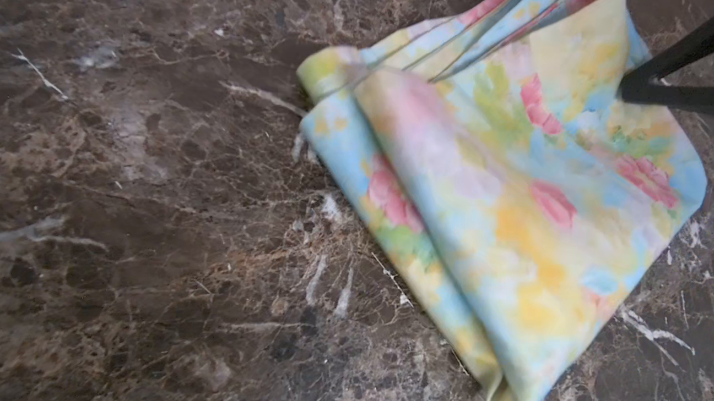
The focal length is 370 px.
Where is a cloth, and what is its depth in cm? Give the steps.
Position in the image: (522, 188)
Edges: (447, 17), (587, 346)
Size in the image = sqrt((587 - 447)**2 + (346 - 17)**2) = 358 px
True size ~ 19.8 cm
Depth = focal length * true size / size in the image = 370 * 19.8 / 358 = 20.5 cm
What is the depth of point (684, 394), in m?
0.27
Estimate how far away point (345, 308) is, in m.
0.18
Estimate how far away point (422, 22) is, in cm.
23.1
